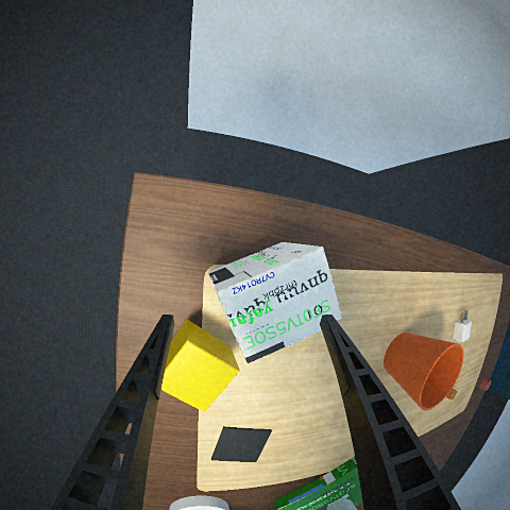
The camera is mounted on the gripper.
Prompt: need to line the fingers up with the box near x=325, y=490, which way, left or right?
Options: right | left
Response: right

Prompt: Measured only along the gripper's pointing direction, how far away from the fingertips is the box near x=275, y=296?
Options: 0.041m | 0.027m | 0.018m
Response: 0.041m

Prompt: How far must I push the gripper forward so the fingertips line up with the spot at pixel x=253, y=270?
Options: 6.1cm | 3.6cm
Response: 6.1cm

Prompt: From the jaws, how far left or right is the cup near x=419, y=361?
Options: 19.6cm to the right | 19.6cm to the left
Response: 19.6cm to the right

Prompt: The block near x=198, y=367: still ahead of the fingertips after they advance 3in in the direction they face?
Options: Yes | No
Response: No

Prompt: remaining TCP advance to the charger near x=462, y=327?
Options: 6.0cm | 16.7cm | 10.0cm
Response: 10.0cm

